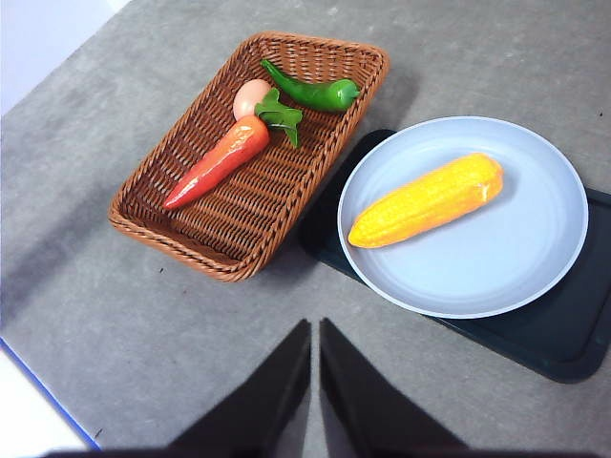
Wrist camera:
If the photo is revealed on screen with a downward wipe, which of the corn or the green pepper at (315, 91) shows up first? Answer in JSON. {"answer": "the green pepper"}
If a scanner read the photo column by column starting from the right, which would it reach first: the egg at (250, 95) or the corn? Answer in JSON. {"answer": "the corn"}
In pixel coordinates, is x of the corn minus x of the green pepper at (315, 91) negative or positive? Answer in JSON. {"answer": "positive"}
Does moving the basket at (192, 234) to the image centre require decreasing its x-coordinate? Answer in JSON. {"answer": "no"}
